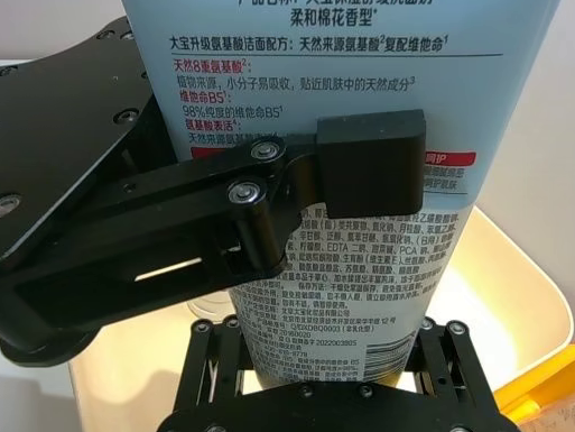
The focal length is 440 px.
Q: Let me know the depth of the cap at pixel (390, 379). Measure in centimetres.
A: From where the picture was taken, the cap at pixel (390, 379) is about 13.0 cm away.
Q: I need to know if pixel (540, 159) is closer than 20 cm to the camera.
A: No
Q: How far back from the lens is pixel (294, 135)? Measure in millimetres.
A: From the viewpoint of this photo, pixel (294, 135) is 74 mm away.
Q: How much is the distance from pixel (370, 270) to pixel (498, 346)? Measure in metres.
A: distance from pixel (370, 270) to pixel (498, 346) is roughly 0.348 m
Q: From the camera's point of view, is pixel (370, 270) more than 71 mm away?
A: Yes
